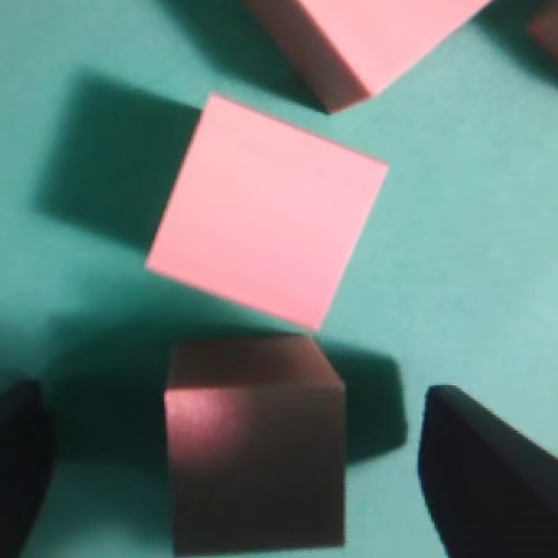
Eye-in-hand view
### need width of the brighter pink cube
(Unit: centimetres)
Best guess: 3.0 cm.

